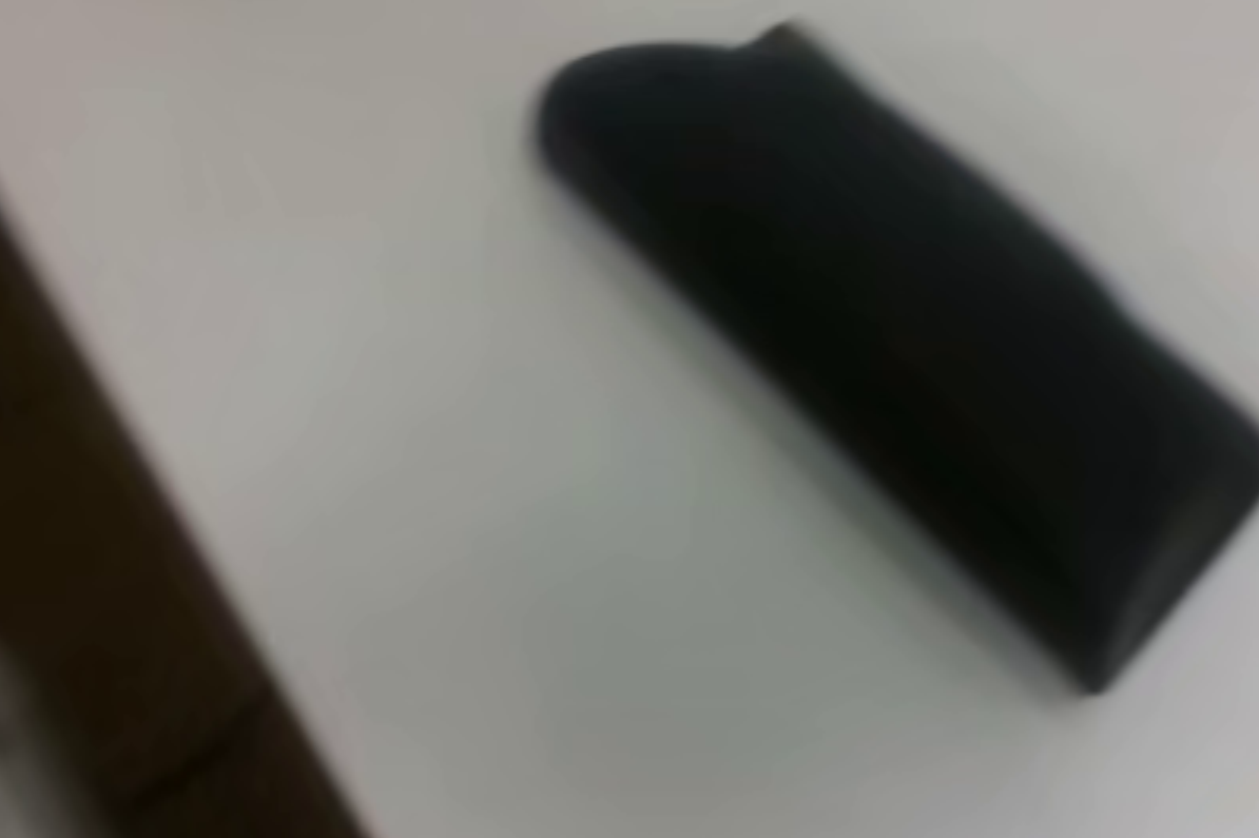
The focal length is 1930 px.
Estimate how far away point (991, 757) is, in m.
0.362
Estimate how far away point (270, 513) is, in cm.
39.2
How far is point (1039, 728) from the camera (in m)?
0.364
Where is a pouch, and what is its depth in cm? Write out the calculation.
Position in the image: (922, 343)
Opposite edges: (801, 410), (1009, 197)
Span in the image = sqrt((1009 - 801)**2 + (410 - 197)**2) = 298 px
Physical span ~ 6.0 cm
Distance from the camera = focal length * physical span / span in the image = 1930 * 6.0 / 298 = 38.9 cm
